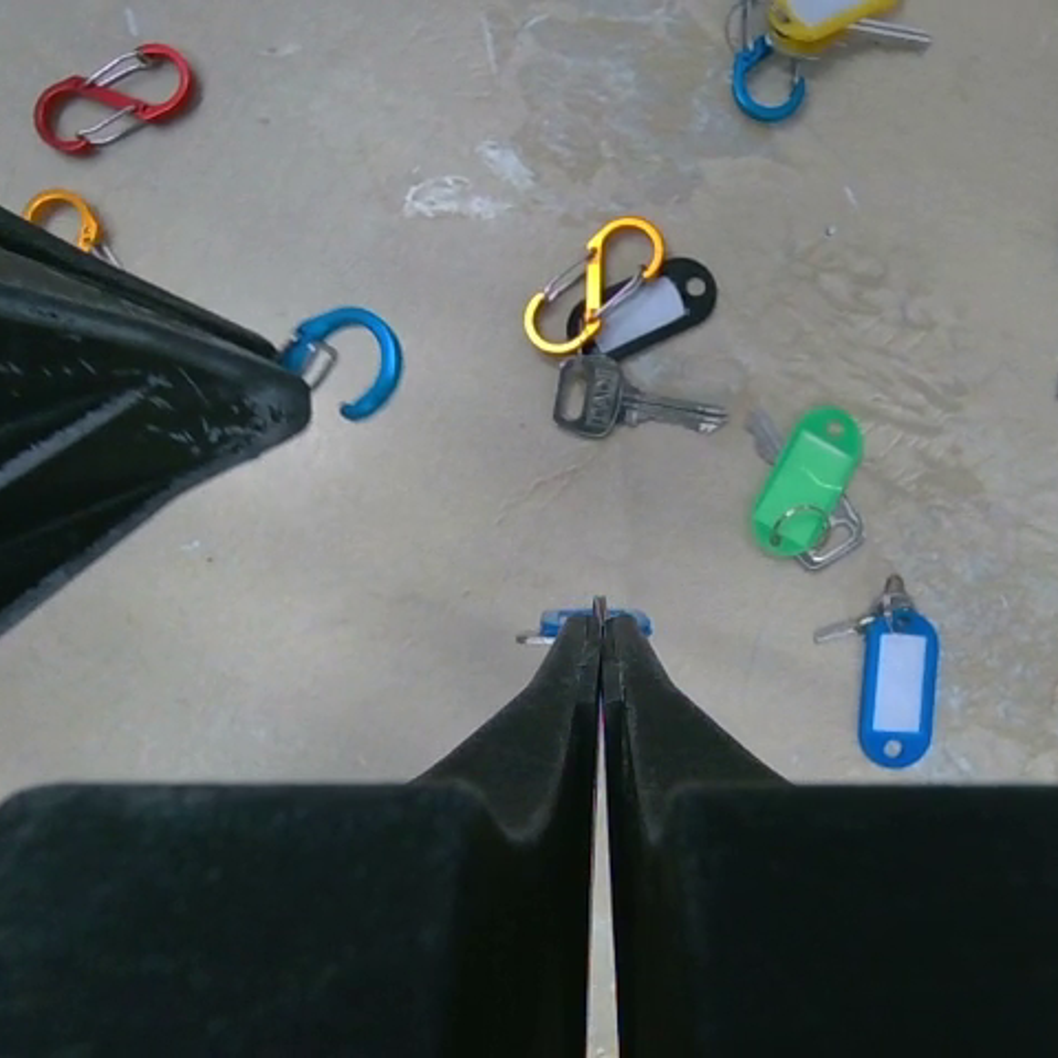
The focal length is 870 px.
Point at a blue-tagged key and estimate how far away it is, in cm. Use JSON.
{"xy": [893, 721], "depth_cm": 26.4}
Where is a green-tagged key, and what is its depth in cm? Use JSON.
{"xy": [810, 474], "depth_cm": 26.4}
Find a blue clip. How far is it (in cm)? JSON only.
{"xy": [311, 331], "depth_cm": 16.6}
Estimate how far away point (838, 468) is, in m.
0.264
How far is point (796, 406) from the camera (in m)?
0.269
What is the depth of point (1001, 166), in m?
0.269
